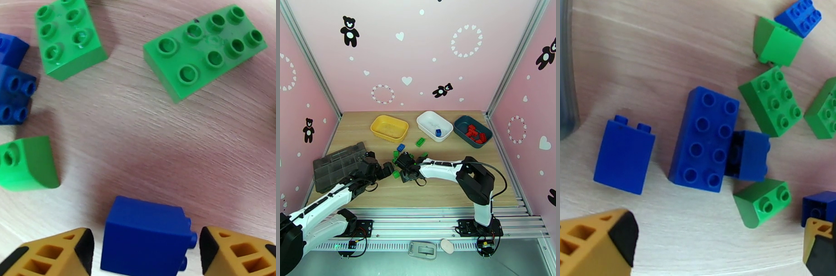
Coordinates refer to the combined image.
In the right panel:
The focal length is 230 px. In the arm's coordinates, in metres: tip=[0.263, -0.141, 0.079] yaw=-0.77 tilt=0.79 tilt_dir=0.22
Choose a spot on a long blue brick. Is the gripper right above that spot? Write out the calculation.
Long blue brick: pixel (705, 138)
Spot straight below the gripper: (685, 196)
Gap right in the picture ≈ 0.007 m
Gap up in the picture ≈ 0.040 m
Picture right, in the arm's axes = (cos(yaw), sin(yaw)) = (cos(-0.77), sin(-0.77)) = (0.718, -0.696)
Picture up, in the arm's axes = (-sin(yaw), cos(yaw)) = (0.696, 0.718)
Move = gap right × picture right + gap up × picture up = 0.007 × (0.718, -0.696) + 0.040 × (0.696, 0.718) = (0.033, 0.024) m
New position = tip + move = (0.263, -0.141) + (0.033, 0.024) = (0.296, -0.117) m
Length of the move = √(0.033² + 0.024²) = 0.041 m
Lined up (within 0.02 m)? 0.041 ≥ 0.02, so no
